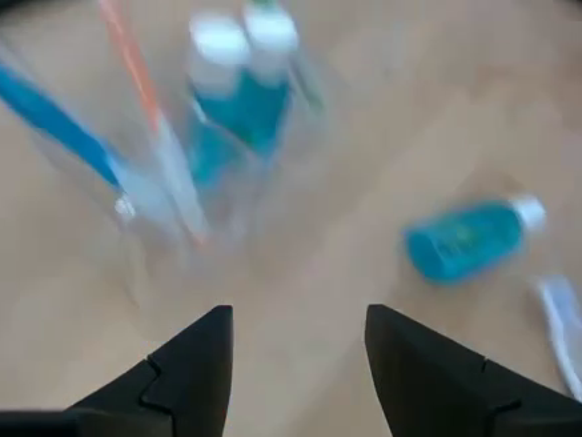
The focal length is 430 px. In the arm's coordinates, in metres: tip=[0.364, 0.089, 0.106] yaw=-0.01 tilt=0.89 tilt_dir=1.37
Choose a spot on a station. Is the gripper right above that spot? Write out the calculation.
Station: at (208, 159)
Spot straight below the gripper: (227, 398)
Gap right in the picture ≈ -0.021 m
Gap up in the picture ≈ 0.108 m
Picture right, in the arm's axes = (cos(yaw), sin(yaw)) = (cos(-0.01), sin(-0.01)) = (1.000, -0.010)
Picture up, in the arm's axes = (-sin(yaw), cos(yaw)) = (0.010, 1.000)
Move = gap right × picture right + gap up × picture up = -0.021 × (1.000, -0.010) + 0.108 × (0.010, 1.000) = (-0.020, 0.108) m
Goal = tip + move = (0.364, 0.089) + (-0.020, 0.108) = (0.344, 0.197) m
Length of the move = √((-0.020)² + 0.108²) = 0.110 m
Lined up (within 0.02 m)? 0.110 ≥ 0.02, so no
